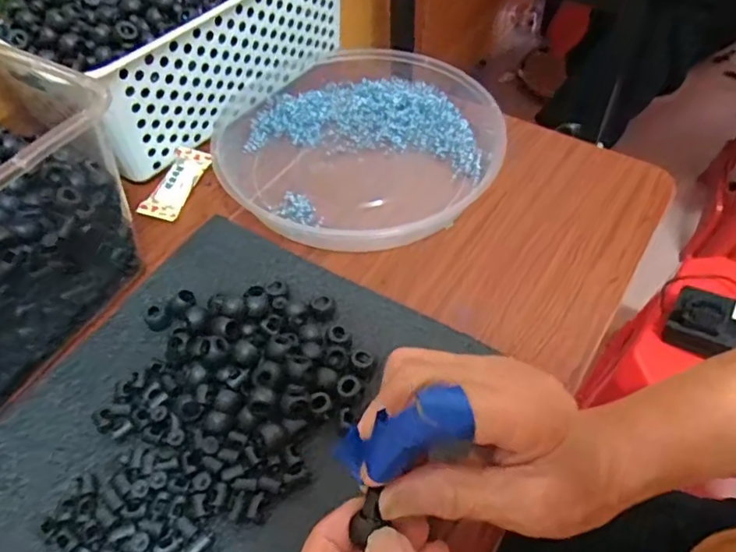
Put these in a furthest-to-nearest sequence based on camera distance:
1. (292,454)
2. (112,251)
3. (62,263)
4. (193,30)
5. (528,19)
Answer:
(528,19) → (193,30) → (112,251) → (62,263) → (292,454)

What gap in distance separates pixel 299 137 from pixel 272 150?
0.092ft

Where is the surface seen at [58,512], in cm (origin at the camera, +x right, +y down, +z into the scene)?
(-16.5, 12.6, 30.1)

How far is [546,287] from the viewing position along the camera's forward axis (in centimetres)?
40.7

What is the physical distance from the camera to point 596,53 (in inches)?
39.24

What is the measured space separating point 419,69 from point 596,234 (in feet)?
0.73

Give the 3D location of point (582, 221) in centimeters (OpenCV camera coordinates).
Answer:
(16.8, -4.2, 44.2)

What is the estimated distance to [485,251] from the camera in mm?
431

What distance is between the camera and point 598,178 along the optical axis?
0.47 m

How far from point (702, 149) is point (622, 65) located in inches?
19.81

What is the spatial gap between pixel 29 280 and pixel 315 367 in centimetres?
17.6

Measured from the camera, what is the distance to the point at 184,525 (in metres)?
0.29

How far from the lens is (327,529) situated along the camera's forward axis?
0.23 metres

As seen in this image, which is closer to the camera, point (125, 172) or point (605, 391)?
point (125, 172)

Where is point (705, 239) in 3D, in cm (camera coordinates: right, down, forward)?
(60.6, -6.5, 101.1)

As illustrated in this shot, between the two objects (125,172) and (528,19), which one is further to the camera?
(528,19)

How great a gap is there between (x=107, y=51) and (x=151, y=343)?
22.4 cm

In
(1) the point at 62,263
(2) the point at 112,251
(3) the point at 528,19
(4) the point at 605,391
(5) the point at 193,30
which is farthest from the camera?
(3) the point at 528,19

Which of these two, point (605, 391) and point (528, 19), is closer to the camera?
point (605, 391)

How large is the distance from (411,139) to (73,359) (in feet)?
1.04

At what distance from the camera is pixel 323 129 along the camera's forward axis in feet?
1.67

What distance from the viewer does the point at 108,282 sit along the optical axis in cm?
39.5

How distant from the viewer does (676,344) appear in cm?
65.7
